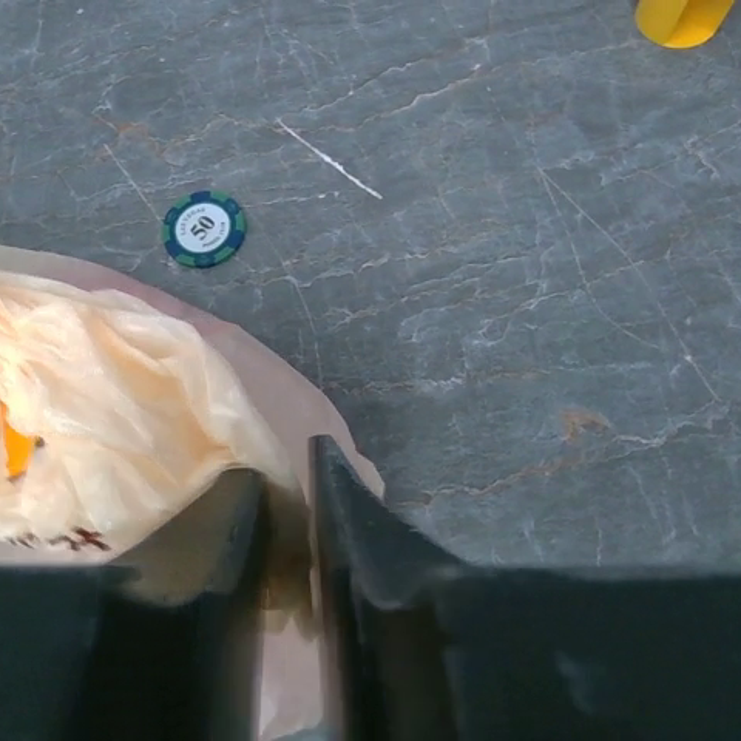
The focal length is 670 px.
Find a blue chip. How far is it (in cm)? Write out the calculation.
Position in the image: (206, 216)
Edge pixels: (162, 230), (246, 230)
Size in the image = 246 - 162 = 84 px
Physical size ~ 4.0 cm
Distance from the camera = focal length * physical size / size in the image = 670 * 4.0 / 84 = 31.9 cm
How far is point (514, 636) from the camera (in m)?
0.032
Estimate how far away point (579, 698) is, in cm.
3.0
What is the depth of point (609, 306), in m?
0.285
